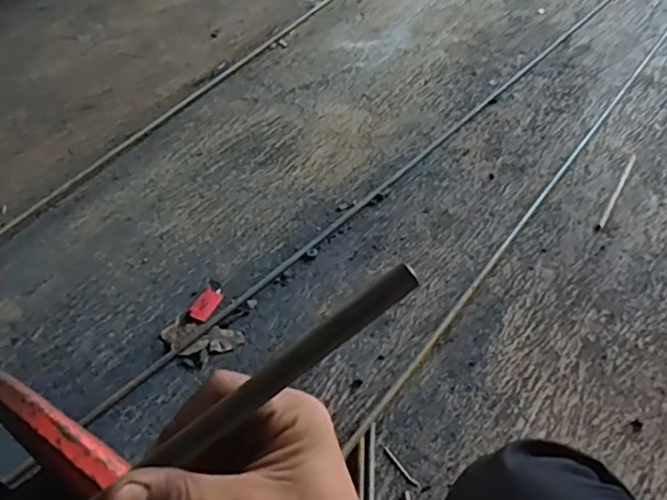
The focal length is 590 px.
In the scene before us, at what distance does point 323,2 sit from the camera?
1866 mm

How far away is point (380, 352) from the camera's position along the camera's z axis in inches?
37.99

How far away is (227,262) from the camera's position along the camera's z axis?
3.739 ft

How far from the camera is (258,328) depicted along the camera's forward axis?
3.375 ft

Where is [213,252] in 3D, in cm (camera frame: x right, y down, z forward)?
(-23.5, 0.5, 116.4)

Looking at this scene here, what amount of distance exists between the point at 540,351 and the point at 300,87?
0.946 metres

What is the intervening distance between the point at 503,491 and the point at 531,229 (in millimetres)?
779

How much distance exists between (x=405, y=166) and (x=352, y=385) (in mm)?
544

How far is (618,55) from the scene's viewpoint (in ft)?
4.865

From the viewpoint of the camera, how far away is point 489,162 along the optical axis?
1.256 meters

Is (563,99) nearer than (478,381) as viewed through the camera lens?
No

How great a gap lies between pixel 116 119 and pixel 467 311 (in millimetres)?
1034

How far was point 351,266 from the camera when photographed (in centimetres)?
110.0

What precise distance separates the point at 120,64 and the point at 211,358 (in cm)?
113.4

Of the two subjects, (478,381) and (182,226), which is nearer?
(478,381)

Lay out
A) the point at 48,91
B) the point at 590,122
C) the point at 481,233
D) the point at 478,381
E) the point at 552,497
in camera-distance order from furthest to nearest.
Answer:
the point at 48,91 > the point at 590,122 > the point at 481,233 > the point at 478,381 > the point at 552,497

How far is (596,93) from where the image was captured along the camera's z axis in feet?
4.530

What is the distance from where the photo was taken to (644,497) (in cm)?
78.2

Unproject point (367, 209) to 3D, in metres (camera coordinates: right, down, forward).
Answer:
(0.070, -0.082, 1.203)

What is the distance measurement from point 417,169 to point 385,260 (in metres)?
0.270

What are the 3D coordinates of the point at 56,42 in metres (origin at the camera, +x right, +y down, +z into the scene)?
(-0.865, -0.649, 1.851)

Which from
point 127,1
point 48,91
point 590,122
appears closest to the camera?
point 590,122
